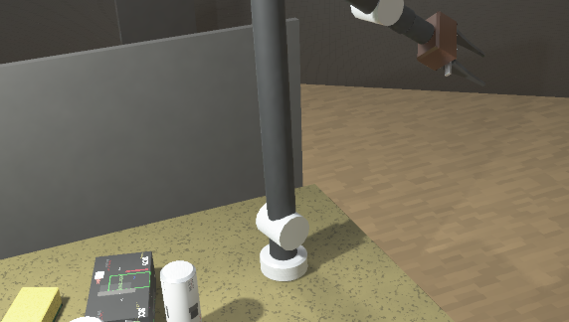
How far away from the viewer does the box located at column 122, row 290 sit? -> Roughly 99.3 centimeters.
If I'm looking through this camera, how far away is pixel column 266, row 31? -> Roughly 91.5 centimeters.
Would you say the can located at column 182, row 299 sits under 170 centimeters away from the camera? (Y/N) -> Y.
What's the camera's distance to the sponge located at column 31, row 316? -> Roughly 98.3 centimeters.
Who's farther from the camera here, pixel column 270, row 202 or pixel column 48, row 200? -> Pixel column 48, row 200.
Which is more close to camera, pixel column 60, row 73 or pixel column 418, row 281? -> Pixel column 60, row 73.
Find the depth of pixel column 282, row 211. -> Roughly 105.9 centimeters.
